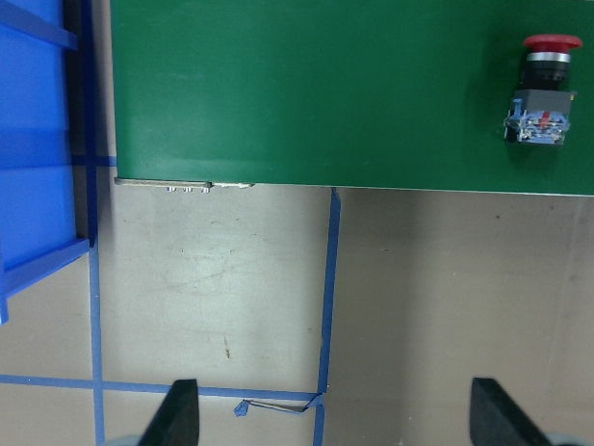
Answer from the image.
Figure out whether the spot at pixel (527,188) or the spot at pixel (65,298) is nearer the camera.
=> The spot at pixel (527,188) is nearer the lens.
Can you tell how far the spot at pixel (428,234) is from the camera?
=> It's 44 centimeters away.
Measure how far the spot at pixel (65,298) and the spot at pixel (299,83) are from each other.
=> Best guess: 33 centimeters.
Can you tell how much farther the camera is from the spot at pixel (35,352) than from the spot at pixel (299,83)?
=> Roughly 12 centimeters farther from the camera.
